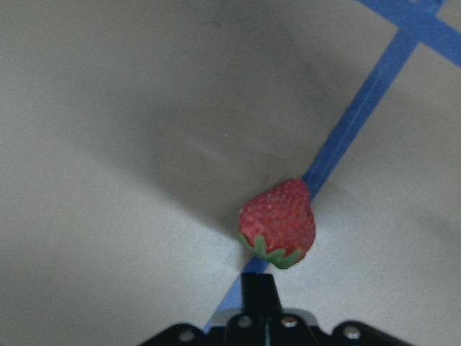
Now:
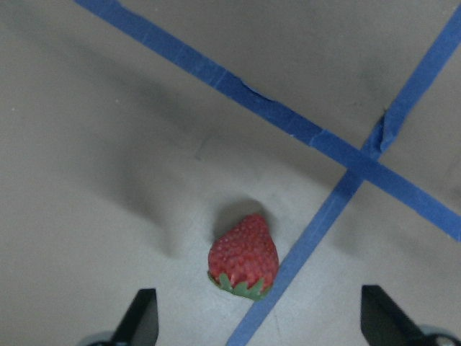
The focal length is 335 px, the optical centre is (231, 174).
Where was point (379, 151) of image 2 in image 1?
[438, 2]
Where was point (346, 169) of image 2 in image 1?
[397, 28]
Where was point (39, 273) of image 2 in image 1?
[42, 177]
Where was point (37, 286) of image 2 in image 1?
[42, 193]
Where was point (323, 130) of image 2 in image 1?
out of view
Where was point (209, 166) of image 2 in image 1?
[231, 33]
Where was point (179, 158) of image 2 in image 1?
[195, 26]
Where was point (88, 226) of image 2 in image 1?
[93, 118]
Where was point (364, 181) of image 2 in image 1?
[419, 44]
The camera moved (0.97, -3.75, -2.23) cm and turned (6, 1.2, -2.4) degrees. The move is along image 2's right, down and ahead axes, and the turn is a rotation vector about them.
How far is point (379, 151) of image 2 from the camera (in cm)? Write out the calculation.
Same point in image 1: (438, 2)
Lens distortion: small
Corrected for the turn = (438, 2) rotated by (-6, -1.2, 2.4) degrees = (425, 54)
Parallax in y = 54 - 151 = -97 px
Pixels from centre = 54 - 174 = -120 px
Depth = (focal length * move down - pixels from centre * move ahead) / parallax = (335 * (-3.75) - (-120) * (-2.23)) / (-97) = (-1256.25 - 267.6) / (-97) = -1523.85 / (-97) = 15.7 cm
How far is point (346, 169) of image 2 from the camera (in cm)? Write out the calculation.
Same point in image 1: (397, 28)
Lens distortion: small
Corrected for the turn = (397, 28) rotated by (-6, -1.2, 2.4) degrees = (387, 76)
Parallax in y = 76 - 169 = -93 px
Pixels from centre = 76 - 174 = -98 px
Depth = (focal length * move down - pixels from centre * move ahead) / parallax = (335 * (-3.75) - (-98) * (-2.23)) / (-93) = (-1256.25 - 218.54) / (-93) = -1474.79 / (-93) = 15.9 cm
